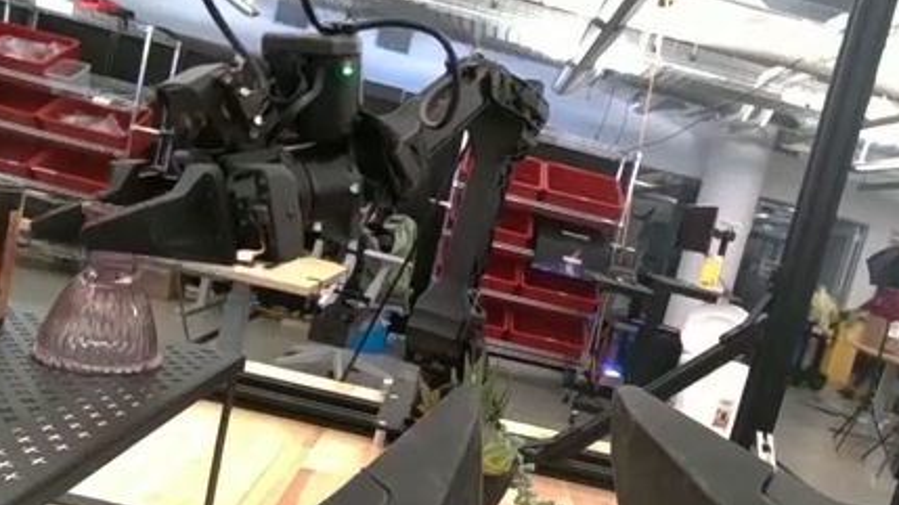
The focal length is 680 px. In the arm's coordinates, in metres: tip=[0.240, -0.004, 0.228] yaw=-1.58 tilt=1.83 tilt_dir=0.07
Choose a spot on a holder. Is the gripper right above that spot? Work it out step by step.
Holder: pixel (95, 317)
Going straight down, the gripper lands: below the image
Offset right in the image ≈ -0.230 m
Offset up in the image ≈ 0.278 m
Image right, in the arm's axes = (cos(yaw), sin(yaw)) = (cos(-1.58), sin(-1.58)) = (-0.009, -1.000)
Image up, in the arm's axes = (-sin(yaw), cos(yaw)) = (1.000, -0.009)
Move = offset right × image right + offset up × image up = -0.230 × (-0.009, -1.000) + 0.278 × (1.000, -0.009) = (0.280, 0.227) m
Target = tip + move = (0.240, -0.004) + (0.280, 0.227) = (0.520, 0.223) m
Distance to move = √(0.280² + 0.227²) = 0.360 m
Lined up (within 0.02 m)? 0.360 ≥ 0.02, so no
